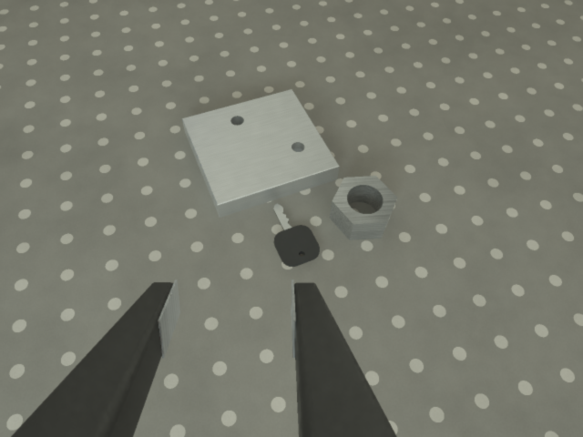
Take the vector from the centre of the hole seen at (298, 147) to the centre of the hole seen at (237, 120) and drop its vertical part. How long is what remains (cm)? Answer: 5.3 cm
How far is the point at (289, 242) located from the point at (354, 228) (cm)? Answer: 4.4 cm
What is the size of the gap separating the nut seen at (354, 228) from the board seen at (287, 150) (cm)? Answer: 1.4 cm
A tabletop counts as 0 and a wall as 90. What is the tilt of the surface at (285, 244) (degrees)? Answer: 0 deg
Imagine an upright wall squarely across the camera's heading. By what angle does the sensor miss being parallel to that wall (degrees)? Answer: 57 deg
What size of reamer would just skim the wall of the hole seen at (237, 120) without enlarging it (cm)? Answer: 1.0 cm
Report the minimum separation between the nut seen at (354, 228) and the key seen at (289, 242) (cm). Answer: 1.8 cm
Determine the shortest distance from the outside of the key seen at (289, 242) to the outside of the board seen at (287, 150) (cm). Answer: 0.6 cm
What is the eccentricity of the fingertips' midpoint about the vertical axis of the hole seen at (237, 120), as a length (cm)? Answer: 20.0 cm
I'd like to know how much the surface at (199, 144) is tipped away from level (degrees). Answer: 0 deg
